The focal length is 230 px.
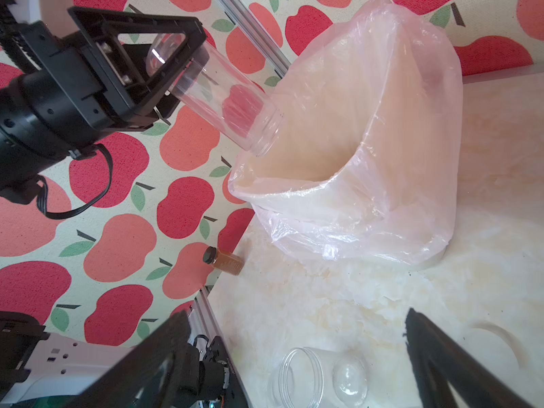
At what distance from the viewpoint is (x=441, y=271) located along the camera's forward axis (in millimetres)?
308

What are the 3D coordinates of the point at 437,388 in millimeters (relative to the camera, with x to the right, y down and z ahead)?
(59, 61, 77)

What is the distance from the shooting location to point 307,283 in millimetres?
482

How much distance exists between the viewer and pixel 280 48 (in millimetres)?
698

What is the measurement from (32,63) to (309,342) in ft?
1.541

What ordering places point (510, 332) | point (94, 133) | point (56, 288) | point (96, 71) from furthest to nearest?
1. point (56, 288)
2. point (510, 332)
3. point (94, 133)
4. point (96, 71)

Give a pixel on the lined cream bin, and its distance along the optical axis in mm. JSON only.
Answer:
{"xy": [355, 218], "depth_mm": 185}

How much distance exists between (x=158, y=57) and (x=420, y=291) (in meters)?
0.396

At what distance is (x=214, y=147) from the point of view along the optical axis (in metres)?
0.721

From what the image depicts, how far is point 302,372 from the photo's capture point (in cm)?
40.8

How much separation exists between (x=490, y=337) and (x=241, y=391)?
1.468 feet

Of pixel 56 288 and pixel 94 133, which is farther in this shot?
pixel 56 288

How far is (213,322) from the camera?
2.210 ft

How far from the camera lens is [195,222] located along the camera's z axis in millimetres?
752

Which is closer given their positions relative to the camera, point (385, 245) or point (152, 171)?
point (385, 245)

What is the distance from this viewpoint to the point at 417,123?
0.182 meters

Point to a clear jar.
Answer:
(221, 99)

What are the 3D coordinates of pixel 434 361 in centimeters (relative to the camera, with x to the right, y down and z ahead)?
(5.6, 5.0, 7.4)

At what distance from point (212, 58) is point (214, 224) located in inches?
25.02
